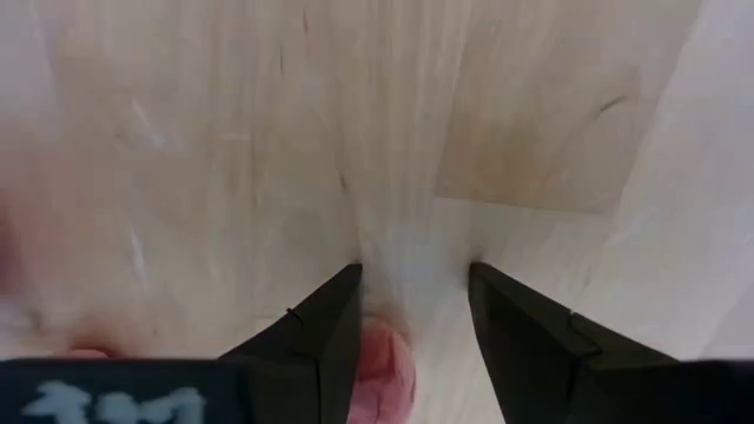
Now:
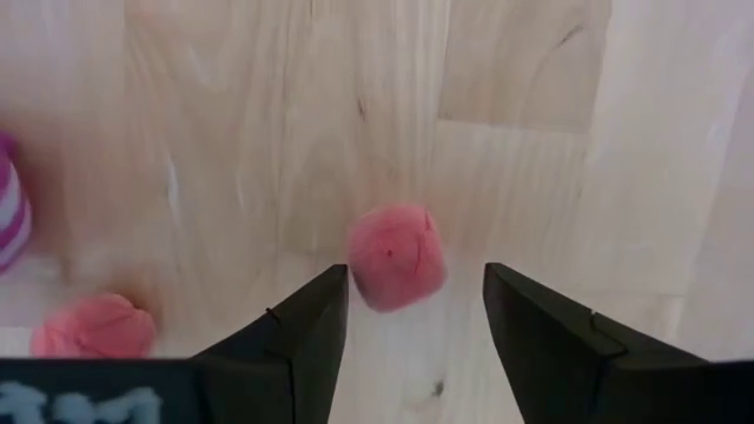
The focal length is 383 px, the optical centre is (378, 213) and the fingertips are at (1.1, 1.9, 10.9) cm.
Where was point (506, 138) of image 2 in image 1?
[514, 215]
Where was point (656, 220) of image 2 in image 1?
[673, 302]
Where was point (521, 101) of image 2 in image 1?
[538, 178]
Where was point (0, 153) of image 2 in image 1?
out of view
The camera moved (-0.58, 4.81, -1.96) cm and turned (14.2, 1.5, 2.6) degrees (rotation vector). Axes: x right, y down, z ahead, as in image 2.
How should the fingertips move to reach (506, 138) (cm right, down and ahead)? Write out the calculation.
In image 1: (514, 215)
Lens distortion: small
With the camera's turn undone = (514, 215) rotated by (-14.2, -1.5, -2.6) degrees = (509, 305)
Disparity in y = 305 - 138 = 167 px
Pixels from centre = 305 - 213 = 92 px
Depth = (focal length * move down - pixels from centre * move ahead) / disparity = (383 * 4.81 - 92 * (-1.96)) / 167 = (1842.23 - (-180.32)) / 167 = 2022.55 / 167 = 12.1 cm
Right of the camera = (x - centre x) * depth / focal length = (506 - 378) * 12.1 / 383 = 4.0 cm
Down from the camera = (y - centre y) * depth / focal length = (138 - 213) * 12.1 / 383 = -2.4 cm
From the fingertips = (right, down, depth) - fingertips = (4.0, -2.4, 12.1) - (1.1, 1.9, 10.9) = (2.9, -4.3, 1.2) cm
Would the fingertips close on that exact spot? no
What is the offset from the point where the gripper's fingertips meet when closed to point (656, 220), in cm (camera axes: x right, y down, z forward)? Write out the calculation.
In image 1: (673, 302)
Lens distortion: small
With the camera's turn undone = (673, 302) rotated by (-14.2, -1.5, -2.6) degrees = (689, 392)
Disparity in y = 392 - 220 = 172 px
Pixels from centre = 392 - 213 = 179 px
Depth = (focal length * move down - pixels from centre * move ahead) / disparity = (383 * 4.81 - 179 * (-1.96)) / 172 = (1842.23 - (-350.84)) / 172 = 2193.07 / 172 = 12.8 cm
Right of the camera = (x - centre x) * depth / focal length = (656 - 378) * 12.8 / 383 = 9.3 cm
Down from the camera = (y - centre y) * depth / focal length = (220 - 213) * 12.8 / 383 = 0.2 cm
From the fingertips = (right, down, depth) - fingertips = (9.3, 0.2, 12.8) - (1.1, 1.9, 10.9) = (8.2, -1.7, 1.9) cm
Would the fingertips close on that exact spot? no
